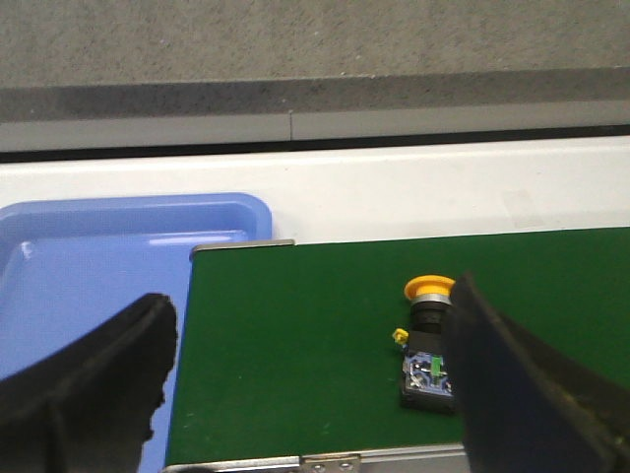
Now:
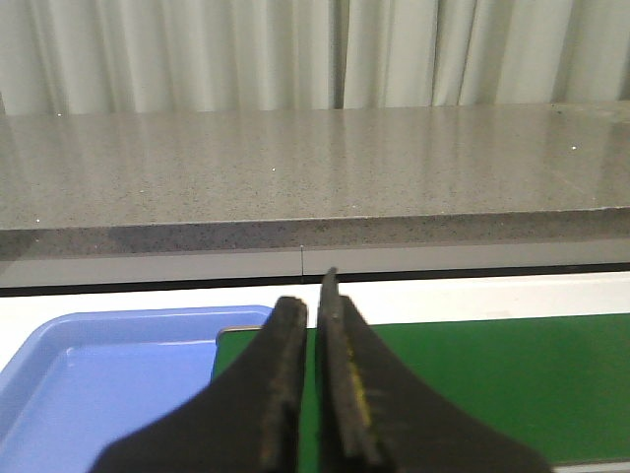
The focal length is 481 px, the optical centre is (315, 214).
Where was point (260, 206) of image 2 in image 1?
[235, 55]
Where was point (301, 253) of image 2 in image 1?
[290, 119]
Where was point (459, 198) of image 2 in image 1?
[490, 43]
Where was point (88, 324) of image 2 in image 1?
[39, 217]
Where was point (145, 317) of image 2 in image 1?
[106, 209]
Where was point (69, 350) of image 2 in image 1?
[24, 245]
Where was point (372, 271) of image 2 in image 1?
[374, 137]
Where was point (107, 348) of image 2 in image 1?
[69, 241]
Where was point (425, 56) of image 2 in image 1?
out of view
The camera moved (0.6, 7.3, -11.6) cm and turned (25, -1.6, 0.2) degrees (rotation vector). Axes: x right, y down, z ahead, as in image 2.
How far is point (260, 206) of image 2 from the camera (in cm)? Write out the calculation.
In image 1: (235, 55)
Lens distortion: small
Corrected for the turn = (235, 55) rotated by (-25, 1.6, -0.2) degrees = (252, 271)
Disparity in y = 271 - 206 = 65 px
Pixels from centre = 271 - 214 = 57 px
Depth = (focal length * move down - pixels from centre * move ahead) / disparity = (481 * 7.3 - 57 * (-11.6)) / 65 = (3511.3 - (-661.2)) / 65 = 4172.5 / 65 = 64.2 cm
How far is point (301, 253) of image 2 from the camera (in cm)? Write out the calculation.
In image 1: (290, 119)
Lens distortion: small
Corrected for the turn = (290, 119) rotated by (-25, 1.6, -0.2) degrees = (304, 332)
Disparity in y = 332 - 253 = 79 px
Pixels from centre = 332 - 214 = 118 px
Depth = (focal length * move down - pixels from centre * move ahead) / disparity = (481 * 7.3 - 118 * (-11.6)) / 79 = (3511.3 - (-1368.8)) / 79 = 4880.1 / 79 = 61.8 cm
